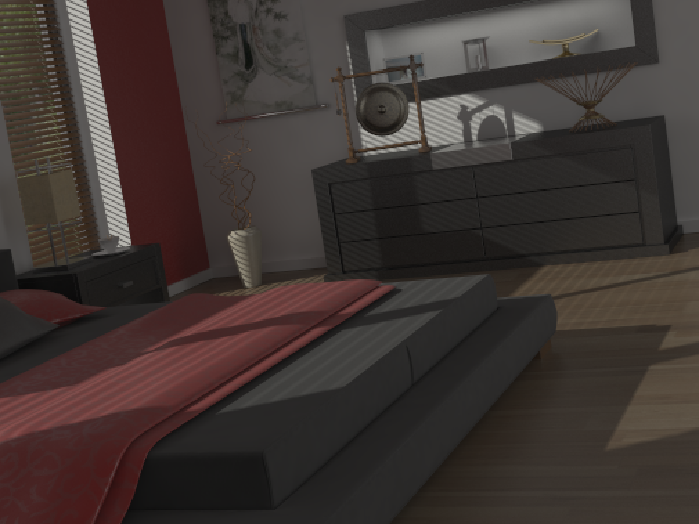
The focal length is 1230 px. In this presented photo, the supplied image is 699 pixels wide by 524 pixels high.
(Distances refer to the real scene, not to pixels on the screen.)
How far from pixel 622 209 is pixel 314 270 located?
1.90 metres

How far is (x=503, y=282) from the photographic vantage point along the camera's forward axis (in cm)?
570

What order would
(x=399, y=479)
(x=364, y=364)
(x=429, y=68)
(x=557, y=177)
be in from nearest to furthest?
(x=399, y=479), (x=364, y=364), (x=557, y=177), (x=429, y=68)

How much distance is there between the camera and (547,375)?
400 centimetres

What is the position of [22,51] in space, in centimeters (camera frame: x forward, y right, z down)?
(609, -164, -106)

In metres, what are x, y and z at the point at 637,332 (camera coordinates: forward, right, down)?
(4.38, 1.01, 0.25)

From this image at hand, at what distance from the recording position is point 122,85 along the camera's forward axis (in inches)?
259

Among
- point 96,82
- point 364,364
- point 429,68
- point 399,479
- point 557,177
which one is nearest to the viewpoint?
point 399,479

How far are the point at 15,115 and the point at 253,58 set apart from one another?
4.91 feet

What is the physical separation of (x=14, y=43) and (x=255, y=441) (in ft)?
13.1

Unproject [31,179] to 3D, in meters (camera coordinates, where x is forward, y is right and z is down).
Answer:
(5.29, -1.39, -0.36)

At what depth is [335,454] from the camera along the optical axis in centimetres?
289

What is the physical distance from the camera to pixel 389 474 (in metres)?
2.77

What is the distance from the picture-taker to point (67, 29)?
6.41 metres

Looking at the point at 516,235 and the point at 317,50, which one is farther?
the point at 317,50

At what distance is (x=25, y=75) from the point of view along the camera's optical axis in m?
6.19

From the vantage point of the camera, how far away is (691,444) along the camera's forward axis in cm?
314

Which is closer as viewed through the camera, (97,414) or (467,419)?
(97,414)

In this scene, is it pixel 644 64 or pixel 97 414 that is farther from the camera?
pixel 644 64

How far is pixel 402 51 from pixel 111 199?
5.94ft

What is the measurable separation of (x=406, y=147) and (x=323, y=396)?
3.91 metres

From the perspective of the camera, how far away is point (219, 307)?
13.9ft

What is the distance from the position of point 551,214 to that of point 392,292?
1966mm
